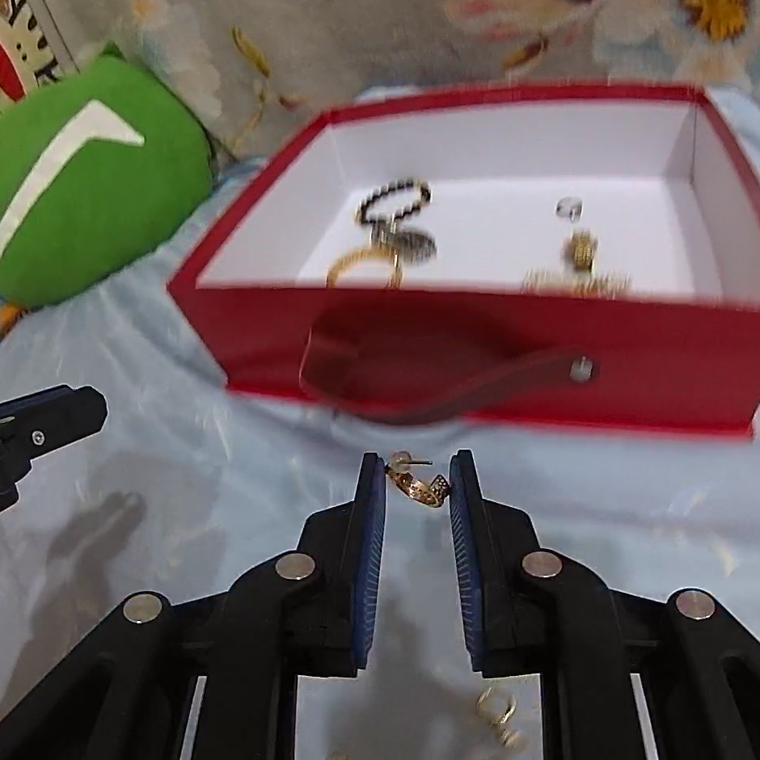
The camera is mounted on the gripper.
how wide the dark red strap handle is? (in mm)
39

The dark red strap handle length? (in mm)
116

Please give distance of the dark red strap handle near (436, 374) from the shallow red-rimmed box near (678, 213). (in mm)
245

